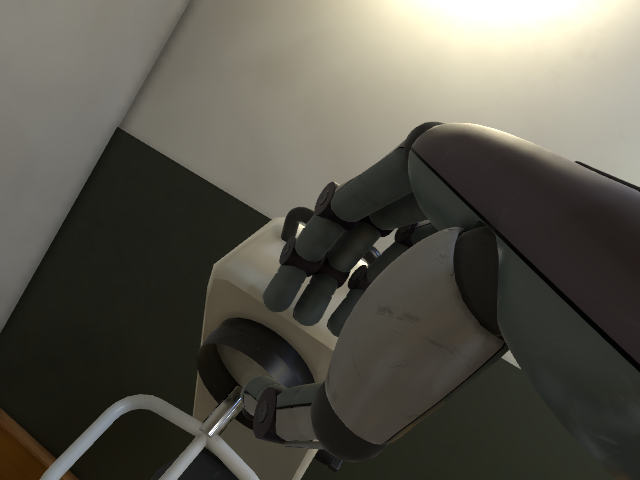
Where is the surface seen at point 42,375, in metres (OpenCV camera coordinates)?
(-0.760, 0.371, 1.177)

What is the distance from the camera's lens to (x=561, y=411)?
2.55 inches

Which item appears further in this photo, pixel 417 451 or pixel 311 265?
pixel 417 451

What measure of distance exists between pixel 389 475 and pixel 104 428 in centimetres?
85.3

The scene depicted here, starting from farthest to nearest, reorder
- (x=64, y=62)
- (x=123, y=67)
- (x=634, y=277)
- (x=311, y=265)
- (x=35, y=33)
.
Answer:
(x=123, y=67) > (x=64, y=62) > (x=35, y=33) > (x=311, y=265) > (x=634, y=277)

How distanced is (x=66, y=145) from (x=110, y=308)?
1.430 feet

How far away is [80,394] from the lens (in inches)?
45.05

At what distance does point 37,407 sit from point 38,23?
96.5cm

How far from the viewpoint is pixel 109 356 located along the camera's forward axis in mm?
1136

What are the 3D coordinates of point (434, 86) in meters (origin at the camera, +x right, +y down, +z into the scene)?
(0.271, -0.363, 1.018)

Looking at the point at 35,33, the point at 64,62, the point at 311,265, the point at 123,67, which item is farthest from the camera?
the point at 123,67

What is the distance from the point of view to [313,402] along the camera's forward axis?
0.114m

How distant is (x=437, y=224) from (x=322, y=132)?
99.8cm

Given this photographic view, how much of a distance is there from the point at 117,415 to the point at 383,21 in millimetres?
1067

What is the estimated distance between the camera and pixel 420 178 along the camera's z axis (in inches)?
4.33

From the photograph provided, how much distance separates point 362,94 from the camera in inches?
41.56

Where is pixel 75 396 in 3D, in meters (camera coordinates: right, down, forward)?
(-0.653, 0.418, 1.147)

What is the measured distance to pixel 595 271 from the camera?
0.062 metres

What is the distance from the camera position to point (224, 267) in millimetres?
285

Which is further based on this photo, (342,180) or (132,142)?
(132,142)

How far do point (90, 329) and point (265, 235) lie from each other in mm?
1051

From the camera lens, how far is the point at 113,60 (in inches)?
42.72

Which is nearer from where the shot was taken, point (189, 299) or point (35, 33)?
point (35, 33)
